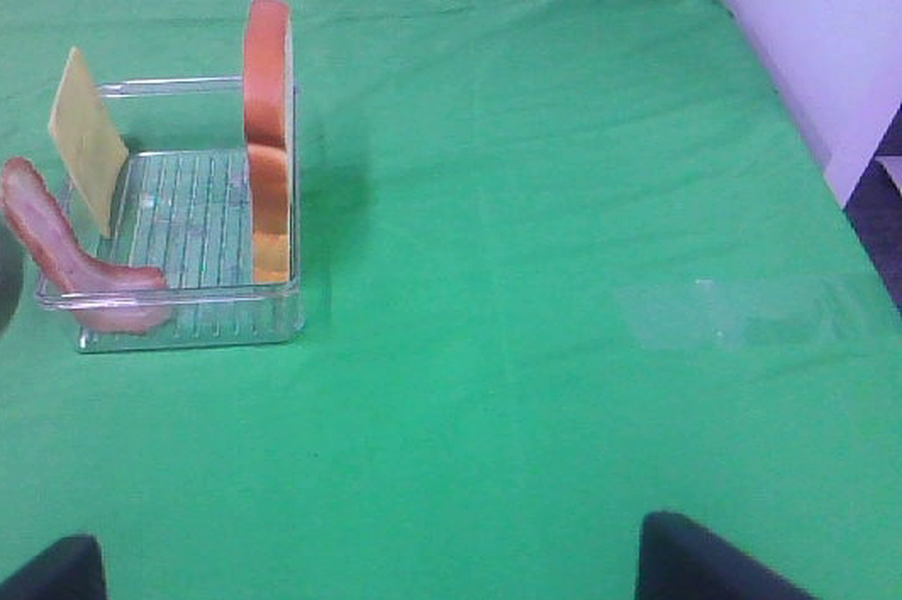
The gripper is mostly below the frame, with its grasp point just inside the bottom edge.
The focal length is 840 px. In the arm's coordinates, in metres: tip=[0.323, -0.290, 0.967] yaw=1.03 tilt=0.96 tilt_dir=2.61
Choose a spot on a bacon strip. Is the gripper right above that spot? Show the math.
Bacon strip: at (38, 219)
Where the gripper would land: below the image
Error right in the image ≈ -0.157 m
Error up in the image ≈ 0.261 m
Image right, in the arm's axes = (cos(yaw), sin(yaw)) = (cos(1.03), sin(1.03)) = (0.515, 0.857)
Image up, in the arm's axes = (-sin(yaw), cos(yaw)) = (-0.857, 0.515)
Move = error right · image right + error up · image up = -0.157 · (0.515, 0.857) + 0.261 · (-0.857, 0.515) = (-0.305, 0.000) m
Target = tip + move = (0.323, -0.290) + (-0.305, 0.000) = (0.018, -0.290) m
Distance to move = √((-0.305)² + 0.000²) = 0.305 m
Lined up (within 0.02 m)? 0.305 ≥ 0.02, so no
